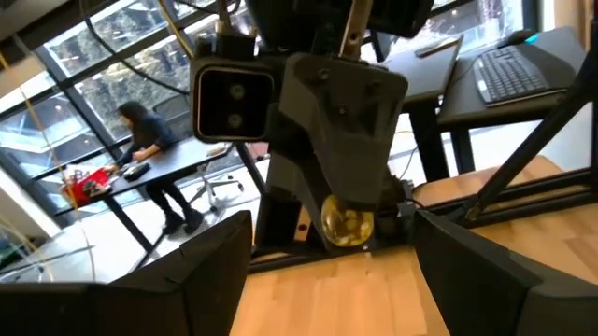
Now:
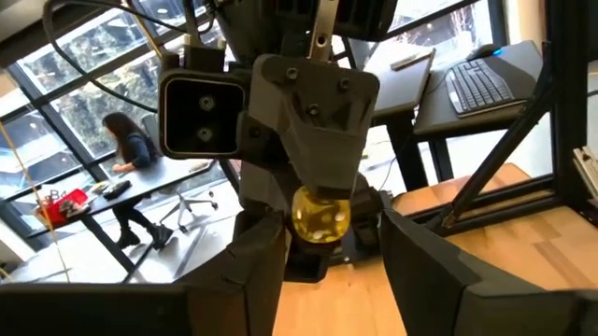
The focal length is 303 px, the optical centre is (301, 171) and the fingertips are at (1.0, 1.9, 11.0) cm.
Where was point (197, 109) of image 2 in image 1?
[228, 97]
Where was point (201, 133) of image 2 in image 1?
[231, 120]
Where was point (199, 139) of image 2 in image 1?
[229, 125]
